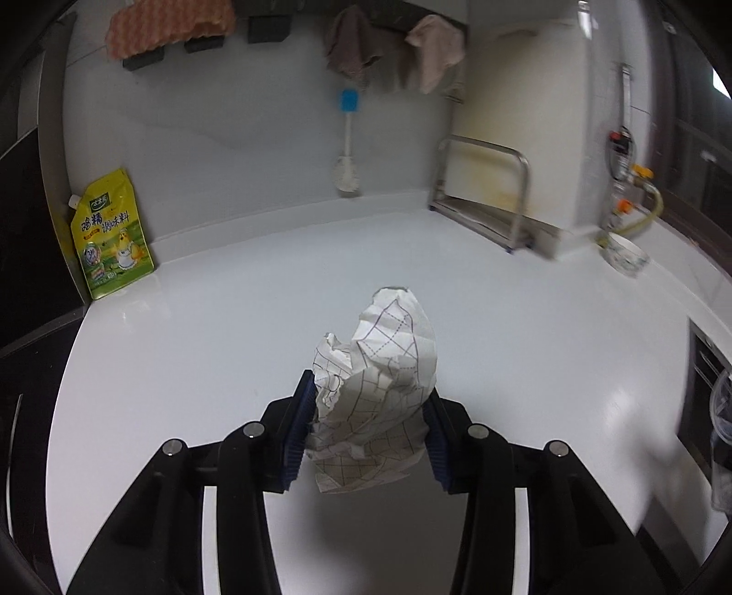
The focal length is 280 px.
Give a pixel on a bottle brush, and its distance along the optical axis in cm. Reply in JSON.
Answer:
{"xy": [348, 137], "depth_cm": 40.6}

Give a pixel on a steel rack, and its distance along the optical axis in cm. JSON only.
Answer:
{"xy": [485, 197], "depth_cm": 43.5}

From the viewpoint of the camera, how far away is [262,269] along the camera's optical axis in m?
0.35

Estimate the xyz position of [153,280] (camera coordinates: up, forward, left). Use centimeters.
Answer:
(3.9, 32.7, 31.6)

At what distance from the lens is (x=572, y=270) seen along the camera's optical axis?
39.4 centimetres

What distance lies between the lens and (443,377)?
0.22 meters

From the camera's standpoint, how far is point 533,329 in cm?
27.1

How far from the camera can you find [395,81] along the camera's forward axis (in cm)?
36.7

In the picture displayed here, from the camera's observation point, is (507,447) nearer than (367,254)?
Yes

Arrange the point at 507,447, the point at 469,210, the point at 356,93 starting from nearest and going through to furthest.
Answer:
the point at 507,447 → the point at 356,93 → the point at 469,210

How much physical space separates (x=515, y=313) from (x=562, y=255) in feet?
0.88

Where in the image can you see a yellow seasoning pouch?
[112, 234]

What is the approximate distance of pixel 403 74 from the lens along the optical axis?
36.3 cm

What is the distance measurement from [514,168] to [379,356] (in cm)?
42.8

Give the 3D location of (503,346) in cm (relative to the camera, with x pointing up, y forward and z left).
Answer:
(-3.9, 25.0, -13.5)

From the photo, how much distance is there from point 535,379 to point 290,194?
43.2 cm

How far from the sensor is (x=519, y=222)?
384 mm

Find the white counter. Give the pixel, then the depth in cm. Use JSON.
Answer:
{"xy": [229, 321], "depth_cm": 26.8}

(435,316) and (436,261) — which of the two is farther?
(436,261)

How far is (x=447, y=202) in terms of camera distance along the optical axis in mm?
532

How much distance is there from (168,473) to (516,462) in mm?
94
